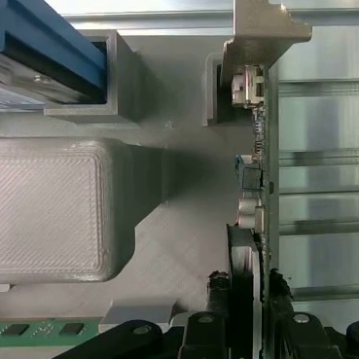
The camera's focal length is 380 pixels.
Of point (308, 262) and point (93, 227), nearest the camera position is point (93, 227).
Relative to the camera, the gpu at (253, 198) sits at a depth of 14.2 centimeters.
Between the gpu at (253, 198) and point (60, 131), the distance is 12.4 centimeters.
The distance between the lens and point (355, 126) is 20.8 centimeters.
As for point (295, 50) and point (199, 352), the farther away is point (295, 50).
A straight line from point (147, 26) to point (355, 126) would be 13.1 centimeters long.
